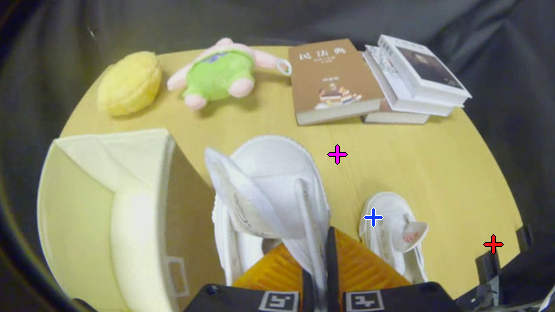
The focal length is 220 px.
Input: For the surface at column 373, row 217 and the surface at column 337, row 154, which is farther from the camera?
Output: The surface at column 337, row 154 is further away.
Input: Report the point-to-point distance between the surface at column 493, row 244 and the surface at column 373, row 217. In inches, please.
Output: Best guess: 13.2 inches.
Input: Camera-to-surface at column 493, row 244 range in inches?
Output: Roughly 10.1 inches.
